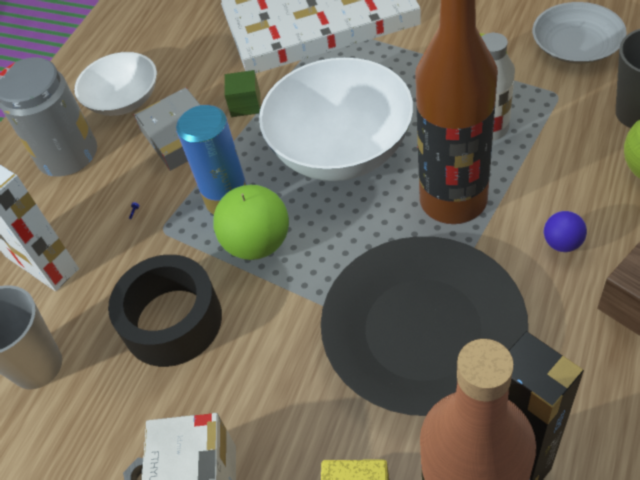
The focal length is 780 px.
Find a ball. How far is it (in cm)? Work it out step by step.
Pixel: (565, 231)
Edge pixels: (544, 231), (586, 231)
Size in the image = 586 − 544 = 42 px
Physical size ≈ 4.1 cm
Distance from the camera = focal length × physical size / size in the image = 780 × 4.1 / 42 = 76.1 cm
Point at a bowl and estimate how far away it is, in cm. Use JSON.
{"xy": [116, 83], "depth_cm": 106.0}
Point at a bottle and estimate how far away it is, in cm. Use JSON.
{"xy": [478, 423], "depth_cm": 46.1}
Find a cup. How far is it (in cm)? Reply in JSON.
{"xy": [32, 348], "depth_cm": 74.9}
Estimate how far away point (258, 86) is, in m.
1.009
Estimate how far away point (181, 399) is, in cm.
77.6
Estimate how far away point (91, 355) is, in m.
0.818
